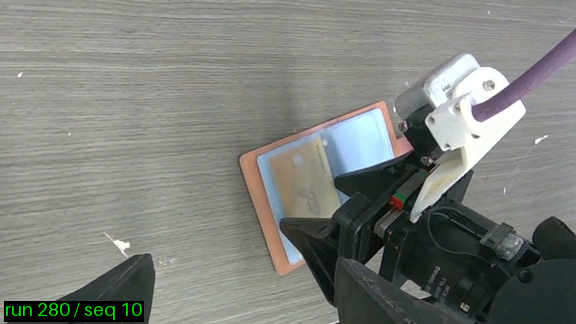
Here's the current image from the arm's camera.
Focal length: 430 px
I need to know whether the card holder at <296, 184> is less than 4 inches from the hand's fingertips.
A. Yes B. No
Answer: B.
